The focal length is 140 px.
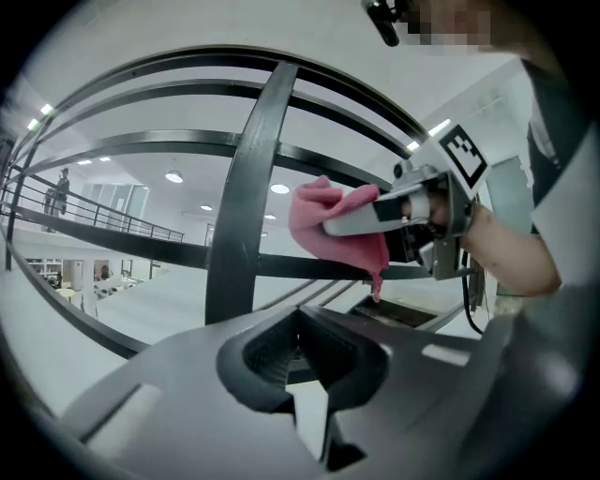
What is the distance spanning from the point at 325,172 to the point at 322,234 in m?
0.144

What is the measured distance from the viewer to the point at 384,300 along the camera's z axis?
1413mm

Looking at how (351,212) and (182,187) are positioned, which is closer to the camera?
(351,212)

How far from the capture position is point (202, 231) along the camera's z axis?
6.004m

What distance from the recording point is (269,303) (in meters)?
1.439

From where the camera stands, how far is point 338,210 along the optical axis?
0.118 metres

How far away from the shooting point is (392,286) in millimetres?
2439

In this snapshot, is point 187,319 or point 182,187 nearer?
point 187,319

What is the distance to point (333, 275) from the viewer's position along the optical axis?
0.218 m

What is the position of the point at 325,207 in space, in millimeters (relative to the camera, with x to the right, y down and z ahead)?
(26, -29, 125)

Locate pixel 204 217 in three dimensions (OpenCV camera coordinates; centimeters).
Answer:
(-449.0, -109.7, 612.6)

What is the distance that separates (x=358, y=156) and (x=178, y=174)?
4.113 meters

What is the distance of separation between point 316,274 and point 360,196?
0.444ft

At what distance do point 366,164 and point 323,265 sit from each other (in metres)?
2.463

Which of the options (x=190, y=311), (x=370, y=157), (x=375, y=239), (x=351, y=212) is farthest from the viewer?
(x=370, y=157)

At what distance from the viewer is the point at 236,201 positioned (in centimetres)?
17.5

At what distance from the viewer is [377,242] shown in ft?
0.485

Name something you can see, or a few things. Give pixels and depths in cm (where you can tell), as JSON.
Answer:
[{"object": "cloth", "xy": [311, 225]}, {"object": "post", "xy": [246, 206], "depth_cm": 17.9}]
